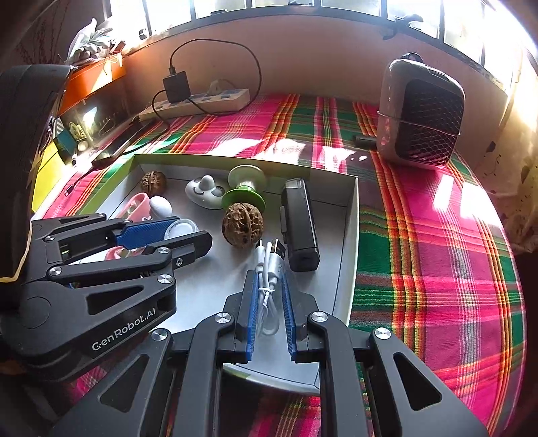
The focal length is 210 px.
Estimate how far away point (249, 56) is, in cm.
33.9
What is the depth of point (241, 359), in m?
0.064
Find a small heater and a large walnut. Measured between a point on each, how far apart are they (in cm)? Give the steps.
Small heater: pixel (421, 105), depth ≈ 14.2 cm
Large walnut: pixel (243, 220), depth ≈ 13.6 cm
Difference in the image plane ≈ 21.3 cm
Depth difference = 14.2 - 13.6 = 0.6 cm
Straight-line distance = sqrt(difference in the image plane^2 + depth difference^2) = sqrt(21.3^2 + 0.6^2) = 21.3 cm
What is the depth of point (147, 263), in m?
0.087
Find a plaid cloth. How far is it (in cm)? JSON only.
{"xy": [437, 279], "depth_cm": 12.2}
